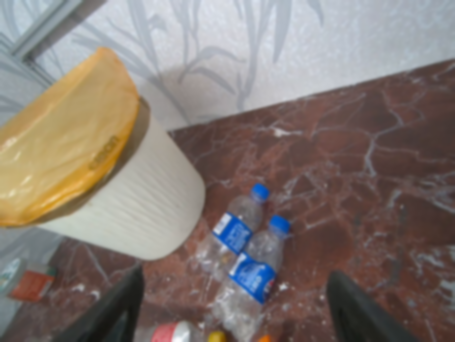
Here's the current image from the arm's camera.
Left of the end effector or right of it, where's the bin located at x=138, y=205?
Left
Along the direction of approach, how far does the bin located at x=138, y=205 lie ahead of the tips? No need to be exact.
~19 cm
